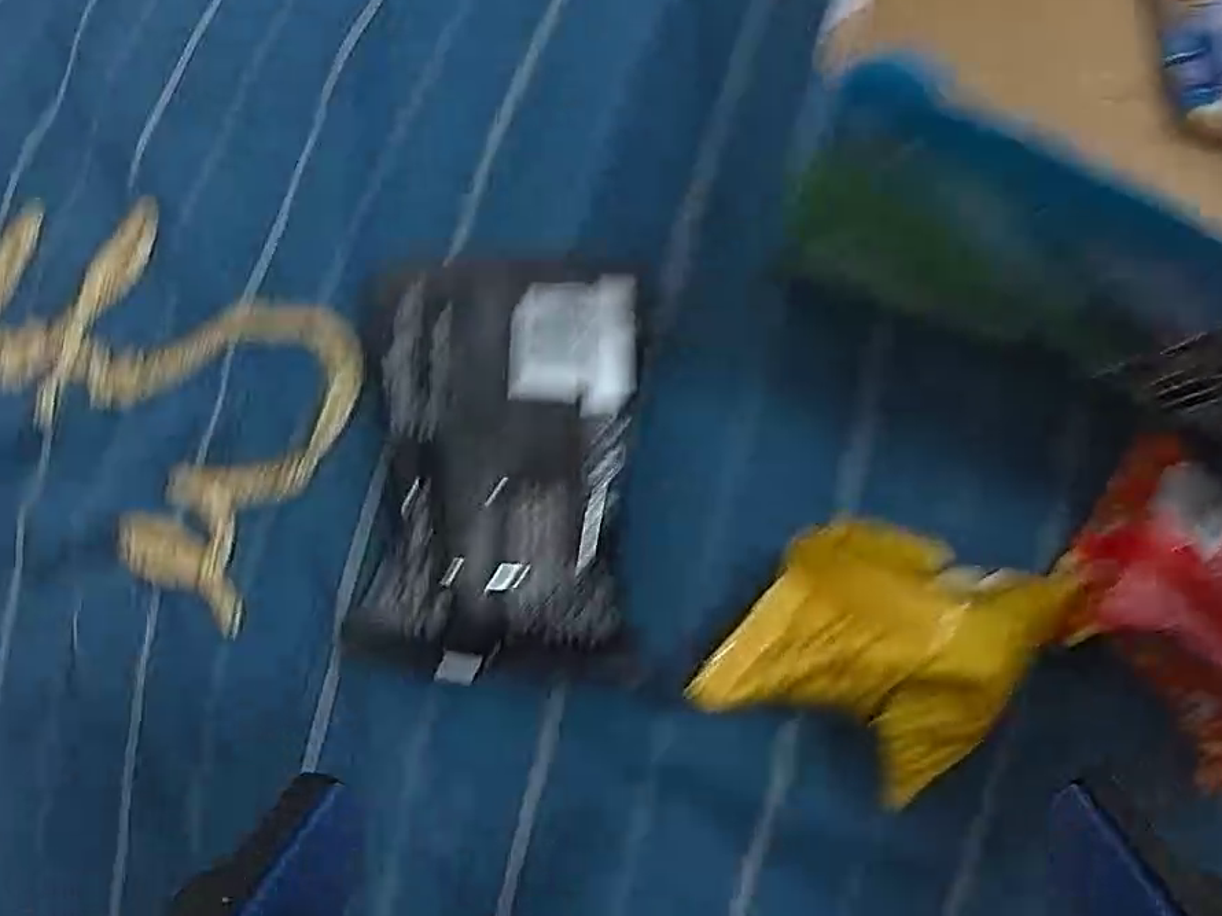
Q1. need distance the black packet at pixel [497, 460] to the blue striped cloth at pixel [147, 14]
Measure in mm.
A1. I get 249 mm.

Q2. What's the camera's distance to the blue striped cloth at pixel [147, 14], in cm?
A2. I'd say 23 cm.

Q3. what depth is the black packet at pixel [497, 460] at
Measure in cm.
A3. It's roughly 23 cm from the lens.

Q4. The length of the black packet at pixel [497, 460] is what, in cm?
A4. 12 cm.

